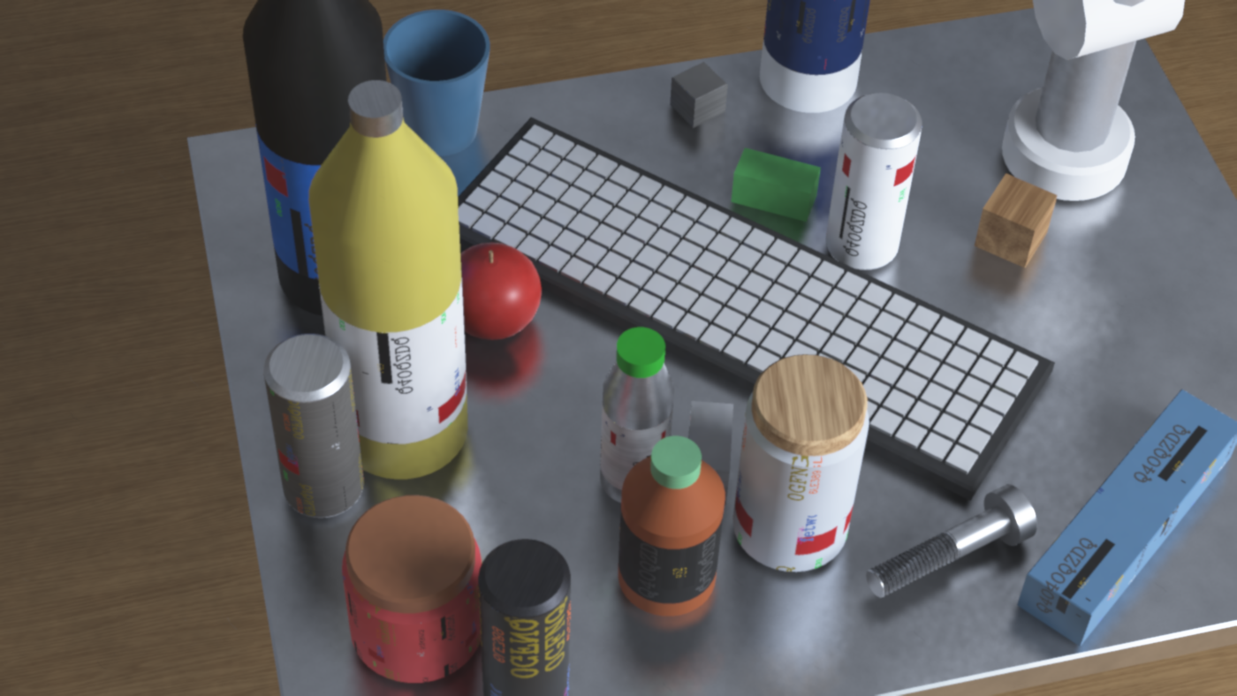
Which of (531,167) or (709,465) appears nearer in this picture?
(709,465)

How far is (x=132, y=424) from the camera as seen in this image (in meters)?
2.22

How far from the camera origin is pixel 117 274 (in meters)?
2.35

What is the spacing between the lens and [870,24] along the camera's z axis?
2627 millimetres

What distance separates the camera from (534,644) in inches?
49.10

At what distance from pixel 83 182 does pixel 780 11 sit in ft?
3.62

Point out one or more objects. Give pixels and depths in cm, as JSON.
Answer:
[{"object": "bolt", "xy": [960, 540], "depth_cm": 138.6}, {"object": "bottle", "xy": [633, 406], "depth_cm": 134.9}]

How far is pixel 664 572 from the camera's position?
1.34m

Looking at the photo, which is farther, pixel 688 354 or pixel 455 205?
pixel 688 354

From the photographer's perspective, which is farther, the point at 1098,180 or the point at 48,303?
the point at 48,303

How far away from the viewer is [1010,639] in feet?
4.50

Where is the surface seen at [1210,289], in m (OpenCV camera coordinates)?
(0.428, -0.042, 1.560)

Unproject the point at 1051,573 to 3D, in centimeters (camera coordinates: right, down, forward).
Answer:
(27.2, 14.2, 135.9)

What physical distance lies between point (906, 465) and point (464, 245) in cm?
35.8

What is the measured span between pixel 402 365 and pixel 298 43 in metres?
0.21

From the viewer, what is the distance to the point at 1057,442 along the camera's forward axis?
1471mm

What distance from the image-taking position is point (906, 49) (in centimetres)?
170.8

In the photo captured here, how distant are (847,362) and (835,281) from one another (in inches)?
2.89
